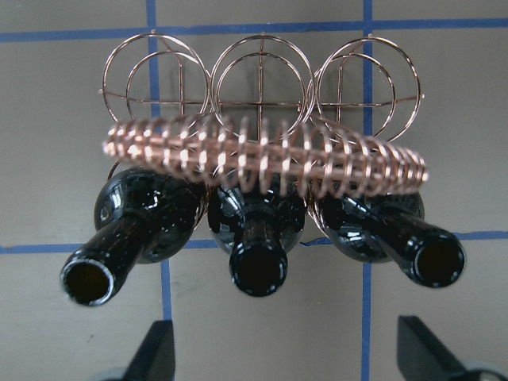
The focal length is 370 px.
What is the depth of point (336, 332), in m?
0.45
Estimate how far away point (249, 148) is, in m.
0.15
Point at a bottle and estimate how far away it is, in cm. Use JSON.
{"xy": [155, 210], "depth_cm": 23.5}
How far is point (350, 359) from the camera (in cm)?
44.9
